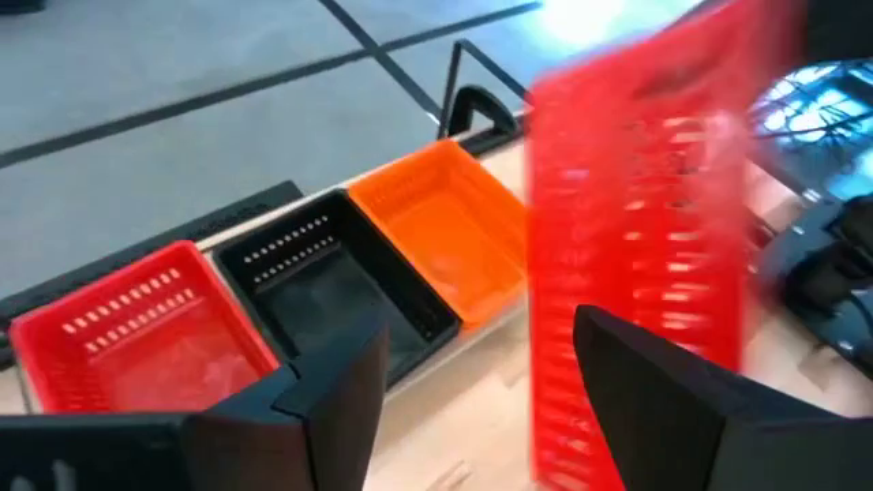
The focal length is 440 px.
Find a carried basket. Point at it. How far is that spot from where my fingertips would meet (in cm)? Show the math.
Where the fingertips would meet: at (481, 327), depth ≈ 11.0 cm
Carried basket: at (641, 232), depth ≈ 11.6 cm
Forward = object depth - fingertip depth = 11.6 - 11.0 = 0.6 cm
Right of the fingertips ≈ 4.3 cm
Down from the fingertips ≈ -2.4 cm
Total distance = √(forward² + right² + down²) = √(0.6² + 4.3² + (-2.4)²) = 5.0 cm
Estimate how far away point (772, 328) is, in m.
0.47
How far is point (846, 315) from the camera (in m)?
0.47
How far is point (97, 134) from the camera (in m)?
1.62
